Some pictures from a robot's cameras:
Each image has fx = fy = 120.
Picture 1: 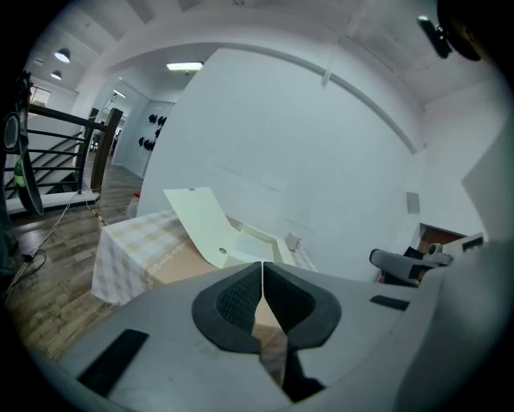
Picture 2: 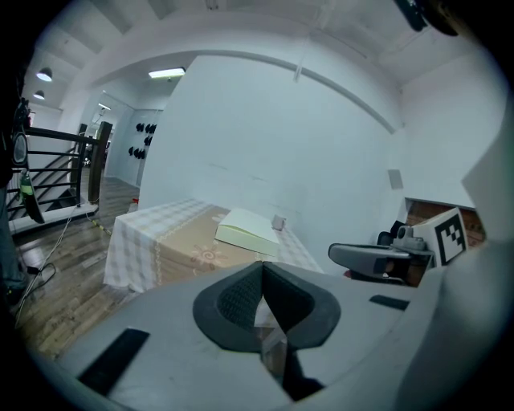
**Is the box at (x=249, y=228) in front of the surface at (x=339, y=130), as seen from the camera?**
Yep

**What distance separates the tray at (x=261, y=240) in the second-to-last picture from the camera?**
Its depth is about 61.8cm.

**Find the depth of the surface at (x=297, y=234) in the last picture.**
93.3cm, roughly.

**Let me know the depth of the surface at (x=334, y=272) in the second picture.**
I'd say 100.5cm.

